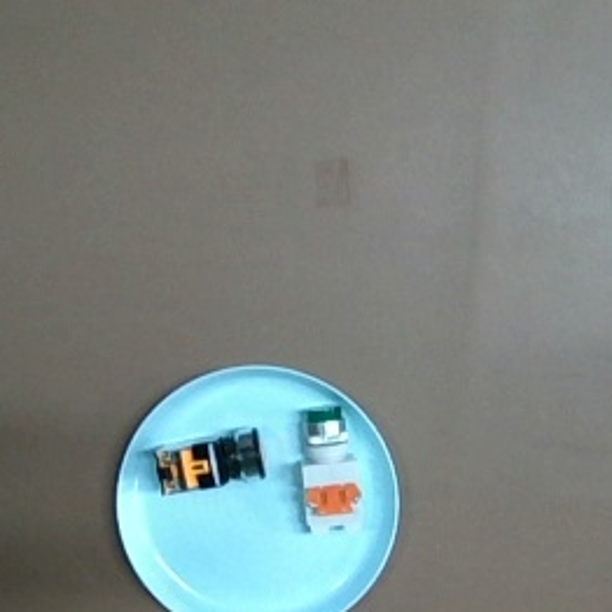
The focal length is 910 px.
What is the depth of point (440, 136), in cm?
58.0
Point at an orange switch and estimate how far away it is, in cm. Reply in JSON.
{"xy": [204, 470], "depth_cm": 58.6}
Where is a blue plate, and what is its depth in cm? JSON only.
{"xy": [251, 587], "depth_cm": 61.8}
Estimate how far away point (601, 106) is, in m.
0.58
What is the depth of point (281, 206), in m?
0.58
